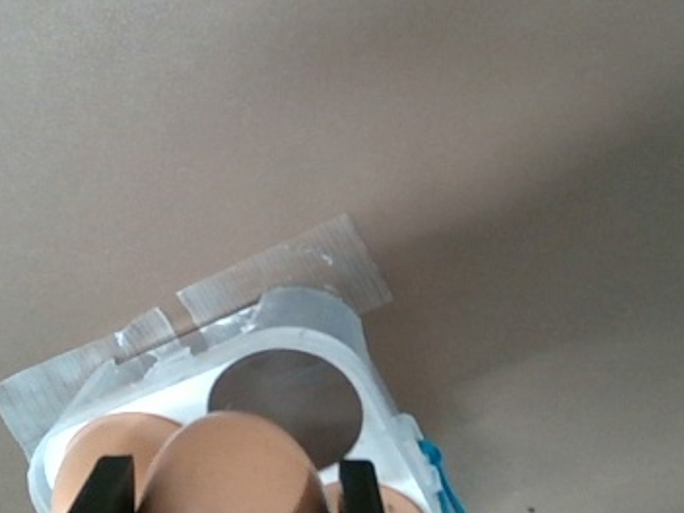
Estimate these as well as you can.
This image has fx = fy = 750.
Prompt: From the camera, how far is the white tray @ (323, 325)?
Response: Somewhere near 20.0 cm.

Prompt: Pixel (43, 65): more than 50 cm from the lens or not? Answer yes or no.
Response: no

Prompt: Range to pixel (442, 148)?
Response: The camera is 20.6 cm from pixel (442, 148).

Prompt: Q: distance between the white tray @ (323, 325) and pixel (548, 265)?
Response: Somewhere around 6.8 cm.

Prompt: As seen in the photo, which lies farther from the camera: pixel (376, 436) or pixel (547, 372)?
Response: Pixel (547, 372).

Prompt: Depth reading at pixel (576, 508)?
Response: I'd estimate 24.7 cm.

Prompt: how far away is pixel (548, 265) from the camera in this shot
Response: Around 21.8 cm.

